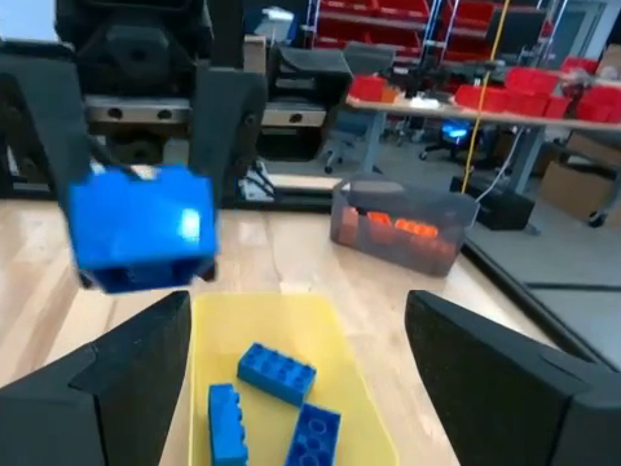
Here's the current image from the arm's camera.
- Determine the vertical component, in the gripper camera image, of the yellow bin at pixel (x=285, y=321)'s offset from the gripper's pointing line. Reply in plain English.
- 6.2 inches down in the wrist view.
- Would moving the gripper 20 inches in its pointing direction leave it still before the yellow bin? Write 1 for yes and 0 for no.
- 0
